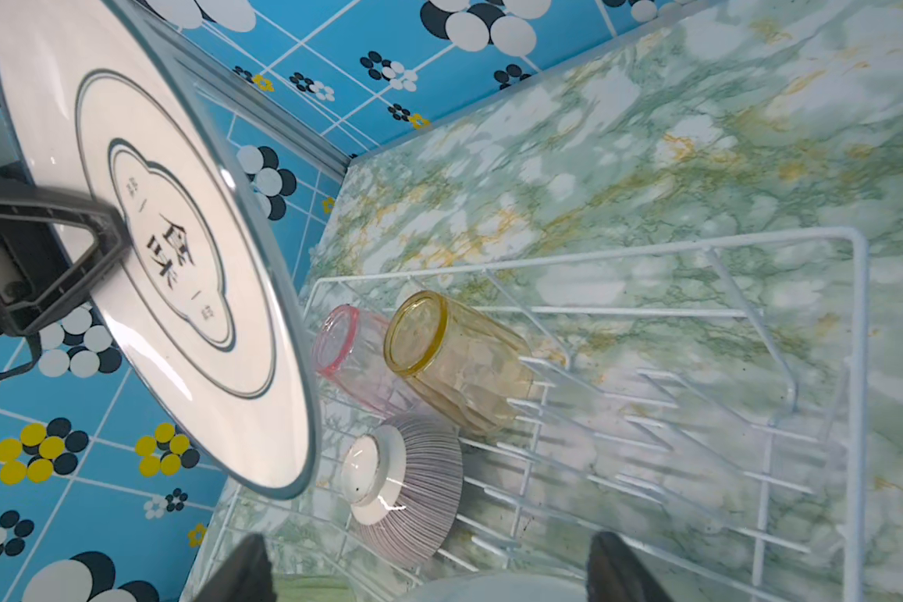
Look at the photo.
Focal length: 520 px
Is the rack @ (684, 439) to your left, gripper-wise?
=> No
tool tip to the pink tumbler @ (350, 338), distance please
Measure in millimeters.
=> Around 362 millimeters, I'd say.
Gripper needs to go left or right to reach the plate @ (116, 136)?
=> Going by the photo, left.
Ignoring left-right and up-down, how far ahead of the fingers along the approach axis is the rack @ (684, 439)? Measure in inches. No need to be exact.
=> 7 inches more.
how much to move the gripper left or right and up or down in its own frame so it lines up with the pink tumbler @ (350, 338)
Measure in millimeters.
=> Move the gripper 61 millimeters to the left and 171 millimeters down.
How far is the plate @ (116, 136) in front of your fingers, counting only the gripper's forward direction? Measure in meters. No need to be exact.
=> I'd say 0.12 meters.
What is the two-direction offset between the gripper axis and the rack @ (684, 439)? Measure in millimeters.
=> To center the rack @ (684, 439) on the tool axis, the gripper moves 160 millimeters to the right and 149 millimeters down.
